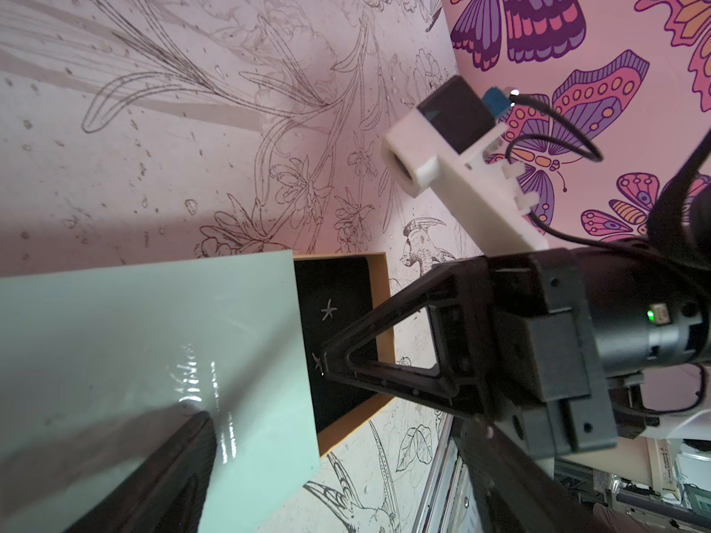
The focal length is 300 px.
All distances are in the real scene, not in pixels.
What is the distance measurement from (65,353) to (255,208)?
0.337ft

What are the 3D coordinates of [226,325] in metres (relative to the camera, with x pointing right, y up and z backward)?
(-0.046, -0.020, -0.104)

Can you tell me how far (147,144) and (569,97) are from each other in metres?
0.549

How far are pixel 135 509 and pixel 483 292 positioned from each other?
0.130 meters

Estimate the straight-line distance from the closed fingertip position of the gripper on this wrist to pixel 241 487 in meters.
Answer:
0.043

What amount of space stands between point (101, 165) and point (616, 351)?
0.698 feet

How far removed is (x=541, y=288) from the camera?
0.104m

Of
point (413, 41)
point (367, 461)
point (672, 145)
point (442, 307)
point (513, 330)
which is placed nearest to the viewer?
point (513, 330)

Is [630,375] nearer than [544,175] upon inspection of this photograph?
Yes

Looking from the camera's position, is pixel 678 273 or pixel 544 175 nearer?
pixel 678 273

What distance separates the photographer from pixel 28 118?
0.304 feet

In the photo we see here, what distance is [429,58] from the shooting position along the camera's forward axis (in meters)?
0.387

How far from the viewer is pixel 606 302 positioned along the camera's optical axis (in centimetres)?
12.8

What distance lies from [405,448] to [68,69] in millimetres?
300

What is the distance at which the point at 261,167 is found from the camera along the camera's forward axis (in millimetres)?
164

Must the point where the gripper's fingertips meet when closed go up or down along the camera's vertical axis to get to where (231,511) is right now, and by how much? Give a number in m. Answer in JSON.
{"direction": "down", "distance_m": 0.028}

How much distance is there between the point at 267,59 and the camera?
174mm

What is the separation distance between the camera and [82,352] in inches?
2.89

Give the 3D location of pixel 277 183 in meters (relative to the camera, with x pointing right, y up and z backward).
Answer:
(-0.046, 0.046, -0.172)

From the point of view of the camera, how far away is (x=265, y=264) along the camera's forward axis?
0.119 metres

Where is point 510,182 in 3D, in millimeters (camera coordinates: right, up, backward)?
(76, 39, -151)

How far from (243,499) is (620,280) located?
169mm

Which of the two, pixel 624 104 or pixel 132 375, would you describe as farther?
pixel 624 104

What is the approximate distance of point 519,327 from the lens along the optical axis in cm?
11.0

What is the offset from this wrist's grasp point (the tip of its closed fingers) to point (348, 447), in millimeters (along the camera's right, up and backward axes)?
(-1, -64, -106)

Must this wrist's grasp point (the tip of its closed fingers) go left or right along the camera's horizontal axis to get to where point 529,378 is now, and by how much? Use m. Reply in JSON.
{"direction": "right", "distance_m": 0.066}

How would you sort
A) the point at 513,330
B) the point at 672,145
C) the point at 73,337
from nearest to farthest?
the point at 73,337 → the point at 513,330 → the point at 672,145
